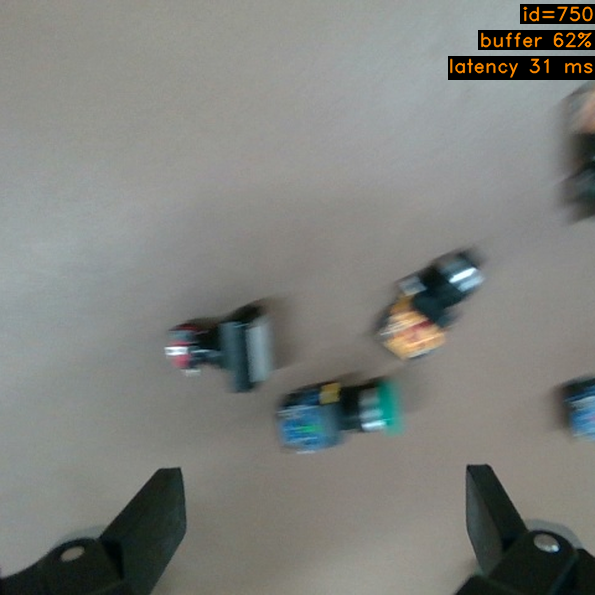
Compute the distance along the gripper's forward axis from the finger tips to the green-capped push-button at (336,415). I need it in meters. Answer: 0.15
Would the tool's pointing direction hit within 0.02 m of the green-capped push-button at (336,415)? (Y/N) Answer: N.
